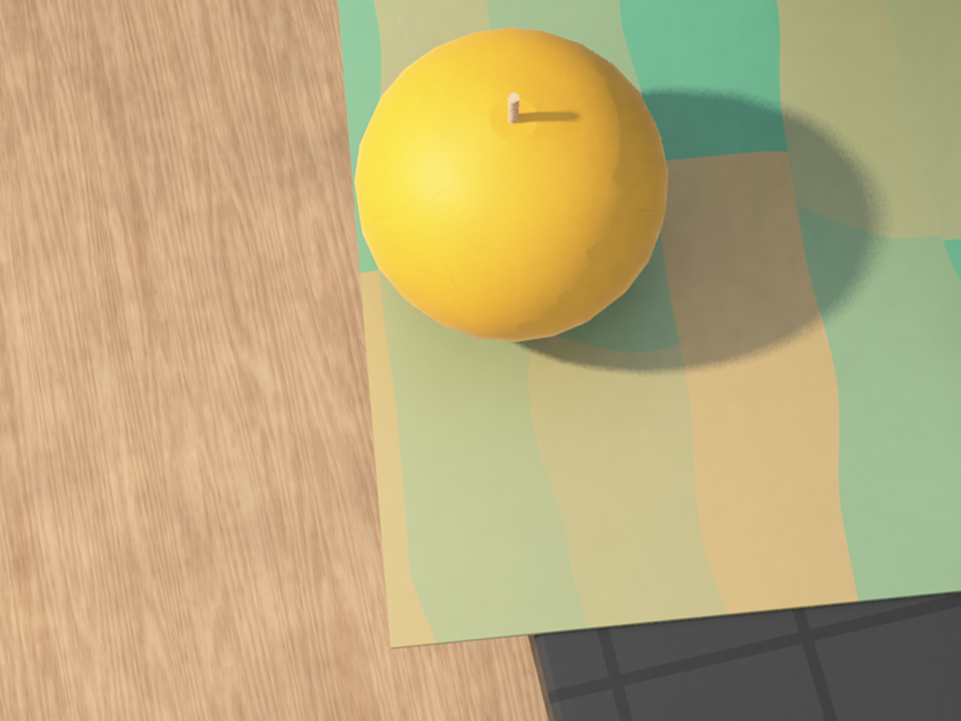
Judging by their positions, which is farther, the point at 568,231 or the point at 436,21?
the point at 436,21

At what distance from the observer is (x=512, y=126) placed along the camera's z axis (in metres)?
0.391

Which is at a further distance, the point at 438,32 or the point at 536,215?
the point at 438,32

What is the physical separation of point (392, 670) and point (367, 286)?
0.903m

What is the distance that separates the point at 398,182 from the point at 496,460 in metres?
0.082

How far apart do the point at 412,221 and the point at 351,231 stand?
1.052m

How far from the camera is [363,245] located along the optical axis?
458 millimetres

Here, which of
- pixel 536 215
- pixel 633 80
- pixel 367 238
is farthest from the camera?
pixel 633 80

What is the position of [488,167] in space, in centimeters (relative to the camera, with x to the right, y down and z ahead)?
(0.2, -4.4, 38.9)

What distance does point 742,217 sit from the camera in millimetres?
460

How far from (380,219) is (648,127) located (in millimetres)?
68

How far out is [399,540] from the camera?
1.416ft

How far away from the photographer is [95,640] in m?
1.328

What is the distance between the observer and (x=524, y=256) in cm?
39.2

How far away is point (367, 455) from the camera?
1377 mm

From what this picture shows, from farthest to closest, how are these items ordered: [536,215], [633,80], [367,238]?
[633,80]
[367,238]
[536,215]

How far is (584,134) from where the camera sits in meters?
0.392

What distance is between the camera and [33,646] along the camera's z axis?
4.354 feet

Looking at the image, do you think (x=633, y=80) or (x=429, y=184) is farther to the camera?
(x=633, y=80)

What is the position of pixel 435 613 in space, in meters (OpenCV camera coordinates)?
(-0.011, 0.063, 0.425)

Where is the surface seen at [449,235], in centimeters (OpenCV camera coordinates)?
(-0.7, -2.9, 39.3)

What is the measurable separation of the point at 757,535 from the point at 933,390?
0.061 metres

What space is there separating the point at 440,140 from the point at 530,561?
0.110m
